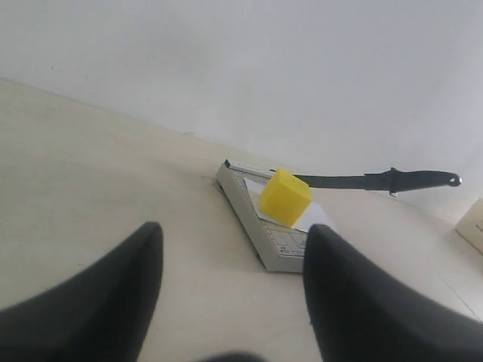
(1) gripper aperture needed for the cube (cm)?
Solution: 7.1 centimeters
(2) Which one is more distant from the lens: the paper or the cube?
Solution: the paper
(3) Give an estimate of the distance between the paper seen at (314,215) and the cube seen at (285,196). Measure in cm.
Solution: 13.2 centimeters
